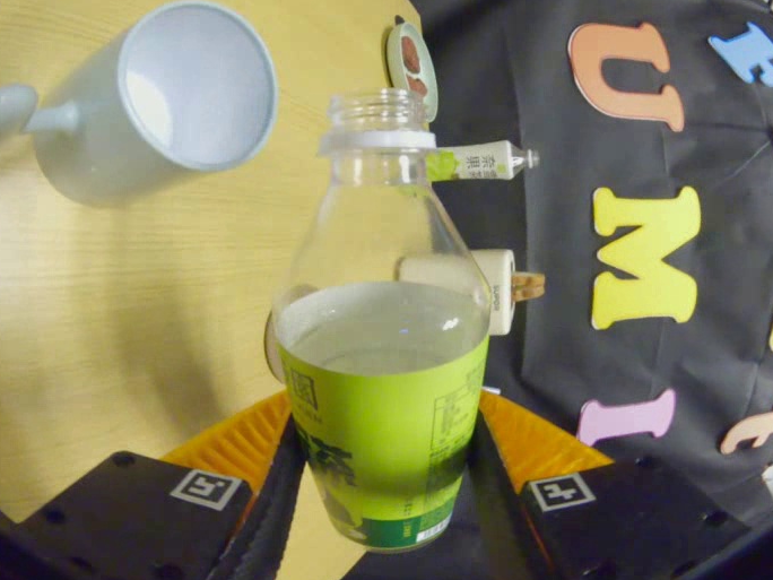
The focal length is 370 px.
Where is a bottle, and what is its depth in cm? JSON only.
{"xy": [378, 332], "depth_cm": 9.2}
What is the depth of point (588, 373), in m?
0.715
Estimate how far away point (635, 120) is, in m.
0.619
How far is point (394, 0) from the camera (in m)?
0.648
